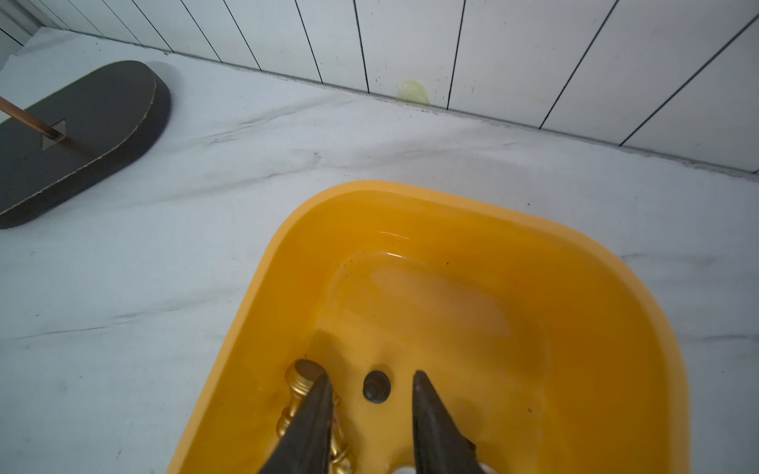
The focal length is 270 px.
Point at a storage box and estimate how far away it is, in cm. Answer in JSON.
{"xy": [452, 217], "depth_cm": 12.9}
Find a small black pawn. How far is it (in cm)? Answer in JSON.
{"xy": [376, 386], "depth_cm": 15.0}
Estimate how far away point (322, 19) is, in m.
0.210
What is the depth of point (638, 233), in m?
0.167
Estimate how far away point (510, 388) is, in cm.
14.8
